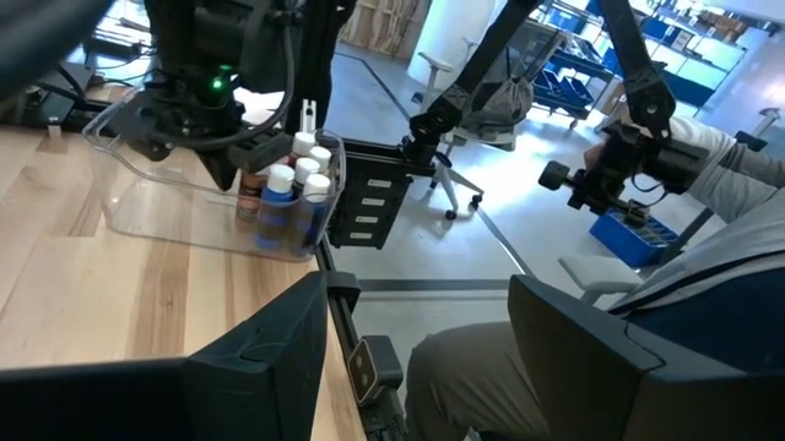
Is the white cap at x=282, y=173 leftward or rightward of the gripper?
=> To center on the white cap at x=282, y=173, the arm must translate left.
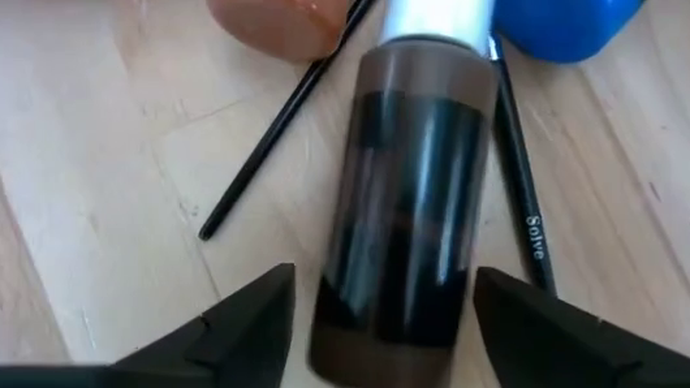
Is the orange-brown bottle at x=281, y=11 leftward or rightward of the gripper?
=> To center on the orange-brown bottle at x=281, y=11, the arm must translate left.
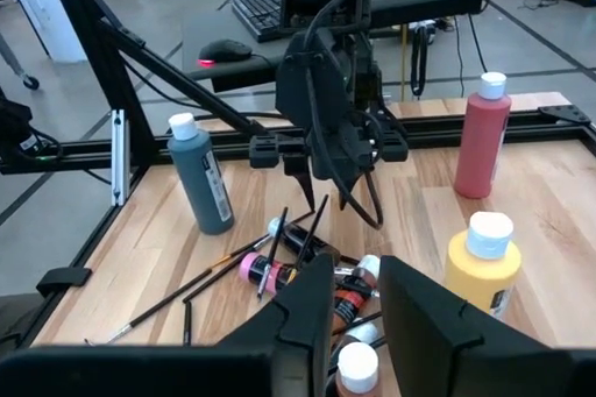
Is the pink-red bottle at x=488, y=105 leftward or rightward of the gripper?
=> To center on the pink-red bottle, the arm must translate right.
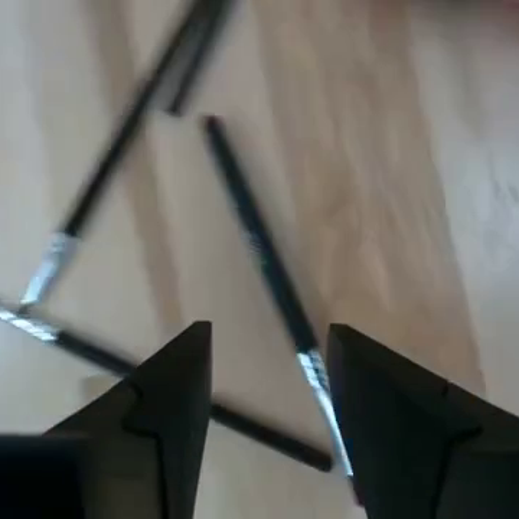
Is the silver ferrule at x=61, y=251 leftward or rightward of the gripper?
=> To center on the silver ferrule at x=61, y=251, the arm must translate left.
